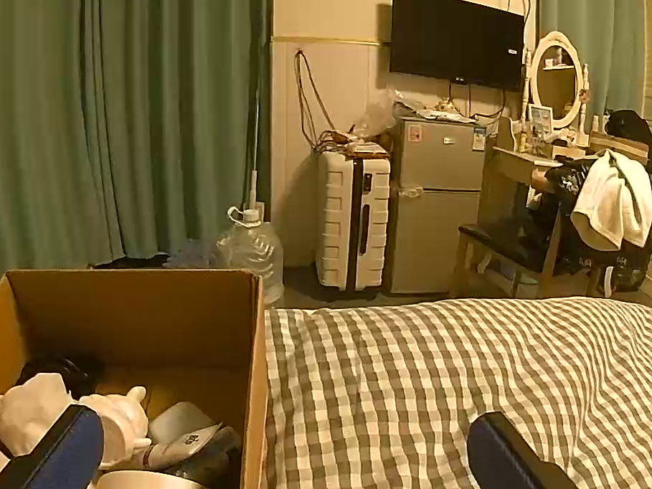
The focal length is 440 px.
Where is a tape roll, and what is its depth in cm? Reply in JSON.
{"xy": [126, 486], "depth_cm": 23.2}
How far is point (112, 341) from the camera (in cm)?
37.8
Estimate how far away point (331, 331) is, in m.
0.460
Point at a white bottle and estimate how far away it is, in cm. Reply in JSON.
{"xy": [249, 247], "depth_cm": 179.7}
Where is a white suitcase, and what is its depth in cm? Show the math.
Pixel: (353, 185)
Endpoints: (350, 290), (354, 158)
Apparent size = √((354 - 350)² + (290 - 158)²) = 132 px
Real size ≈ 59.9 cm
Depth = focal length × real size / apparent size = 440 × 59.9 / 132 = 199.7 cm
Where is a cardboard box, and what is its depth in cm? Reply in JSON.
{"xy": [170, 331], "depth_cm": 37.3}
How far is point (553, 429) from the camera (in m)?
0.339
